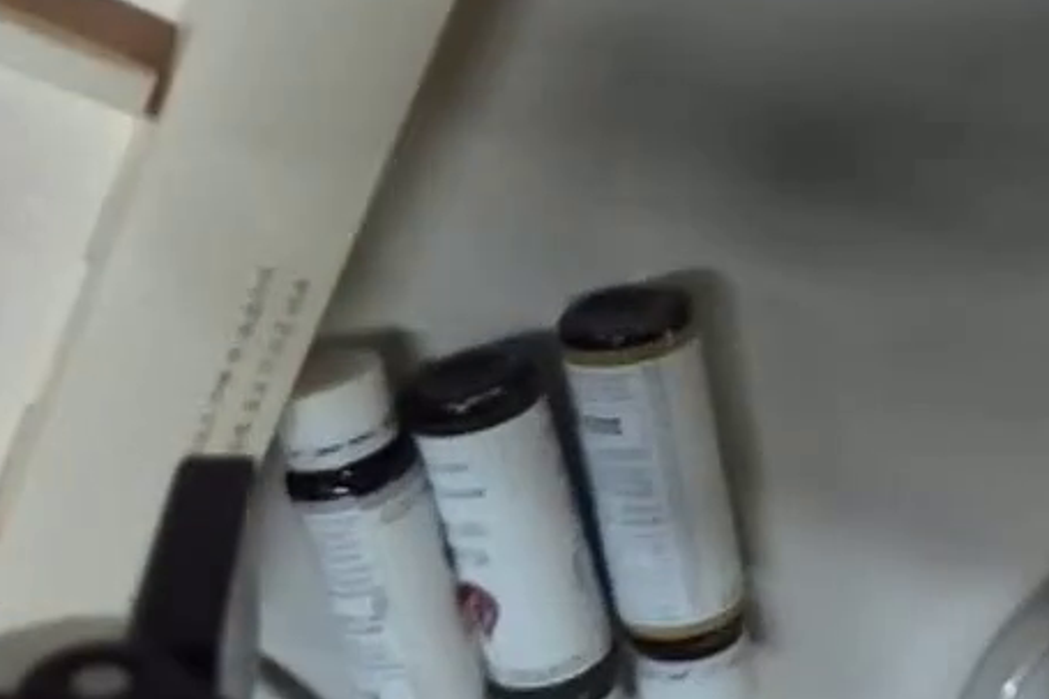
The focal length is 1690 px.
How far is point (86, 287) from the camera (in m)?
0.275
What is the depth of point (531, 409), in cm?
28.7
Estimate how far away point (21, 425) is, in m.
0.288
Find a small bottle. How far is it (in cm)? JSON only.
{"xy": [358, 490], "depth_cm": 28.5}
